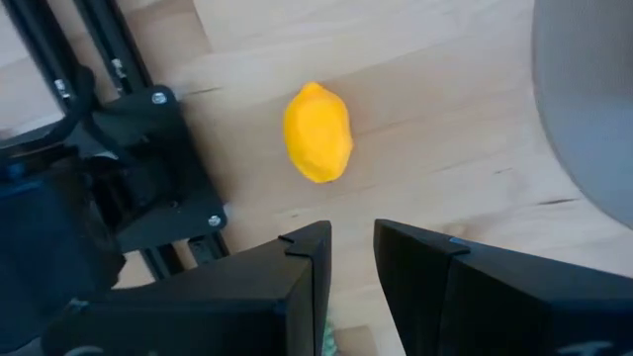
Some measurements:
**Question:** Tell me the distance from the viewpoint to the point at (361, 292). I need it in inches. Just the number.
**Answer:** 12

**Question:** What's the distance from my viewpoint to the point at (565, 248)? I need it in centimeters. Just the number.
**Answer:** 27

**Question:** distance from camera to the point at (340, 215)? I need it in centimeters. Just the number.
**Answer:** 28

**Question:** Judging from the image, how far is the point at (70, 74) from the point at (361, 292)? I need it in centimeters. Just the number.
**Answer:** 31

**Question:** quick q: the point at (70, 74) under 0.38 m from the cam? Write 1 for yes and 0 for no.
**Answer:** 1

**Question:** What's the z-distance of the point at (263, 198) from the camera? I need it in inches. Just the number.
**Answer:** 11

